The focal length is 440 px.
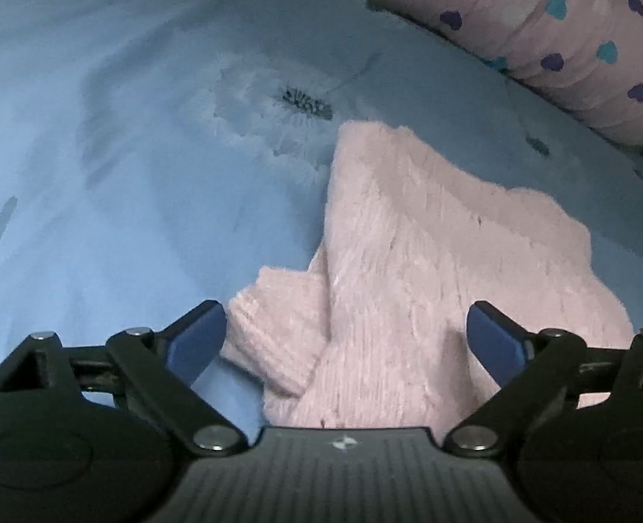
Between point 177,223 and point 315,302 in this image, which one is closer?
point 315,302

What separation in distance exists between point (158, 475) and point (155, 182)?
21.0cm

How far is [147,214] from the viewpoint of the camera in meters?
0.222

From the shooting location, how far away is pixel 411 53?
0.551m

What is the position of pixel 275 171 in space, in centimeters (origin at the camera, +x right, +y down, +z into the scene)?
(-3.0, -5.8, 28.1)

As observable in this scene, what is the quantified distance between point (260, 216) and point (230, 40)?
231 millimetres

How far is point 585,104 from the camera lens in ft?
2.135

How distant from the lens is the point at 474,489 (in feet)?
0.171

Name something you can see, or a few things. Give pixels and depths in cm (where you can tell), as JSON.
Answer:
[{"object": "ribbed cuff", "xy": [271, 336]}, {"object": "blue sheet", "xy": [83, 102], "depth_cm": 25.0}, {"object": "pink sweater", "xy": [441, 260], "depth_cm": 19.9}]

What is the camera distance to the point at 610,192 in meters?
0.540

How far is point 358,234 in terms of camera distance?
0.641 ft

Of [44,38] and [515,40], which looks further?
[515,40]

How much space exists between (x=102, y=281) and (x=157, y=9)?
1.060ft

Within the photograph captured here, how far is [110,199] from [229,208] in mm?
69

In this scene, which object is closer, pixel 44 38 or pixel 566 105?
pixel 44 38

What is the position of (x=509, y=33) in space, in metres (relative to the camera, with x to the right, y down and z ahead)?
(0.306, -0.367, 0.595)

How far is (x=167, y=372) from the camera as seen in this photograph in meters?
0.086

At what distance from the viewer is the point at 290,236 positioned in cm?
25.0
